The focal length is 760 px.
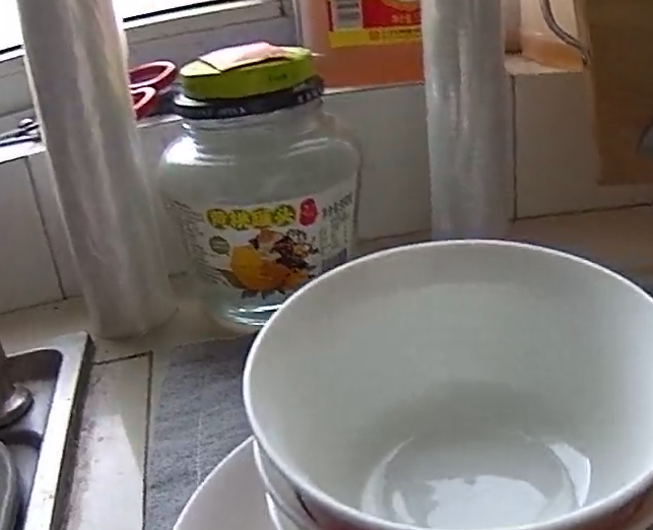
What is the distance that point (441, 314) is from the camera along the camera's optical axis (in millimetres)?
219

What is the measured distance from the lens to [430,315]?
0.717 ft

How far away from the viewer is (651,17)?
0.436 metres

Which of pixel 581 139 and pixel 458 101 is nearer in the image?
pixel 458 101

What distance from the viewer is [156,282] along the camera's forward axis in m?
0.451

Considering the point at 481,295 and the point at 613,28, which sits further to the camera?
the point at 613,28

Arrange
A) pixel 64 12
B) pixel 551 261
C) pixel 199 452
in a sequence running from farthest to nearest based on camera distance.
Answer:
1. pixel 64 12
2. pixel 199 452
3. pixel 551 261

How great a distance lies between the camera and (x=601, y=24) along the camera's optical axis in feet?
1.424

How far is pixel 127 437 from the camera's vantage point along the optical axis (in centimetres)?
35.5

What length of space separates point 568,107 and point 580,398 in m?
0.366

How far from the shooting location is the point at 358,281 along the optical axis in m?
0.215

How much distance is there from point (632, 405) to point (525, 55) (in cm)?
43.7

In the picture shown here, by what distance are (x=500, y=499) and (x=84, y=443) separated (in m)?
0.234

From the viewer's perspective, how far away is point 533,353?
212 millimetres

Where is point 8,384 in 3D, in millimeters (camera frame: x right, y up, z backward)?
(-181, -61, -402)

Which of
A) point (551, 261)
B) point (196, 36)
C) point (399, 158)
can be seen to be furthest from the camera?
point (196, 36)

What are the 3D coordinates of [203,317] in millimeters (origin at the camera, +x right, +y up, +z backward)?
(-74, -30, -457)

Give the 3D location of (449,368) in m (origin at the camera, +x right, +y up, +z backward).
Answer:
(0.035, -0.029, -0.216)

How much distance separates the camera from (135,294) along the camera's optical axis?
444mm

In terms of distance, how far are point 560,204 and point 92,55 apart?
0.343m

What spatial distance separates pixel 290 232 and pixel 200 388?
0.094 metres

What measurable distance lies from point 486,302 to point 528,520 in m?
0.065
